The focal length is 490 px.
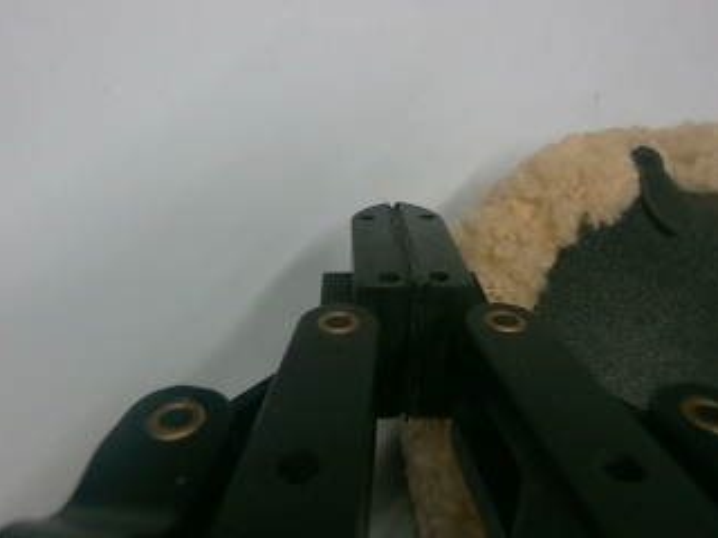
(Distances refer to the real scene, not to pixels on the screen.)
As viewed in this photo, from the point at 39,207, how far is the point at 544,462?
0.123 m

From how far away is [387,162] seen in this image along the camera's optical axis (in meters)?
0.135

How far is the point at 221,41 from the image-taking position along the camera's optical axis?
0.148 m

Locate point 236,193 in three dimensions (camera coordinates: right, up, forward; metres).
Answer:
(-0.031, 0.019, 0.126)

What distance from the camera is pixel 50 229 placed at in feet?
0.381

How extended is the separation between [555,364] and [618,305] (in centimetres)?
5.7

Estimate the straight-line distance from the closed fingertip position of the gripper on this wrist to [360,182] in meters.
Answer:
0.031

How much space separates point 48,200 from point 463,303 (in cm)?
10.3

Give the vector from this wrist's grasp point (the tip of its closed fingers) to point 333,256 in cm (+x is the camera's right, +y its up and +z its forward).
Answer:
(-1.2, -0.1, 1.3)

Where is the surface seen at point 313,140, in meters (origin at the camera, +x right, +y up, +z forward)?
(-0.013, 0.036, 0.135)

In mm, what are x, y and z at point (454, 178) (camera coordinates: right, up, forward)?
(27, 25, 135)

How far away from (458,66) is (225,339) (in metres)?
0.111

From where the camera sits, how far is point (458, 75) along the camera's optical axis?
15.2cm

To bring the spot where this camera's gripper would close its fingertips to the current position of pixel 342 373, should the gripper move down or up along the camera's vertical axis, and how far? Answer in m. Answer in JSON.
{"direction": "down", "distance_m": 0.019}

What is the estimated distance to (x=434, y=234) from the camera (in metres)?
0.098

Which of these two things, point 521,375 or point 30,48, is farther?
point 30,48

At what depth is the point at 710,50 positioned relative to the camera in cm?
17.1

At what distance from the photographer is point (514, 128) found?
0.477 ft

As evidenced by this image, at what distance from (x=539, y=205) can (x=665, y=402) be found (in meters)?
0.066

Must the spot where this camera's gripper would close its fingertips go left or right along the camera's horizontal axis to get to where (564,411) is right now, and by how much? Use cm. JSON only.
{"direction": "right", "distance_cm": 1.8}

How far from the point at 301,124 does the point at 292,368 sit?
90 millimetres

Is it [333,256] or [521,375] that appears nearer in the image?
[521,375]

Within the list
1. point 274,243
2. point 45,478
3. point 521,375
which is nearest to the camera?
point 521,375

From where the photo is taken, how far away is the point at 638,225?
0.123 metres

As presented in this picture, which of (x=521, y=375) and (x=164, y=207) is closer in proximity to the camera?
(x=521, y=375)

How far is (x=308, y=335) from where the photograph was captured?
0.073 meters

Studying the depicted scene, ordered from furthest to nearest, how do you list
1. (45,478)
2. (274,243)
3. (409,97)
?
1. (409,97)
2. (274,243)
3. (45,478)
